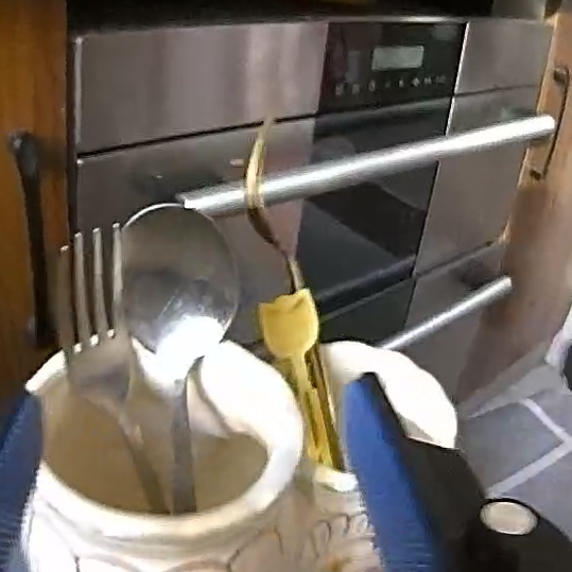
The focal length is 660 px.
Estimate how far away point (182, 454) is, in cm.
20.4
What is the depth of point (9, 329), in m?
0.426
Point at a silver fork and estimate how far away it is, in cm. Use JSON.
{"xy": [99, 357], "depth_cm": 20.7}
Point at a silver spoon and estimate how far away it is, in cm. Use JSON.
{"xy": [182, 271], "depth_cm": 20.5}
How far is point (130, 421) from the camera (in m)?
0.211
